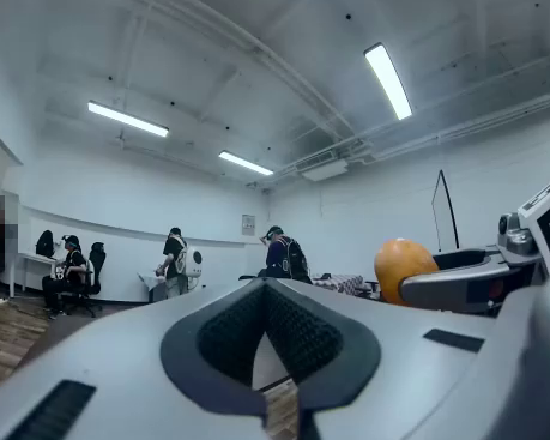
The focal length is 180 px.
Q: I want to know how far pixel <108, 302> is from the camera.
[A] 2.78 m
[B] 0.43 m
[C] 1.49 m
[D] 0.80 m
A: [A] 2.78 m
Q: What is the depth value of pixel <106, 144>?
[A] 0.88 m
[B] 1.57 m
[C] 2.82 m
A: [C] 2.82 m
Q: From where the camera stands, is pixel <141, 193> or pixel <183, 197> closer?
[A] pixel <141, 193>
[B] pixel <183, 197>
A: [A] pixel <141, 193>
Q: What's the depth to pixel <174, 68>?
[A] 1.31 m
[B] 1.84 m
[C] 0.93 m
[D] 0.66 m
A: [B] 1.84 m
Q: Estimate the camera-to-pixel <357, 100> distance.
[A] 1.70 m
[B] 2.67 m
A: [B] 2.67 m
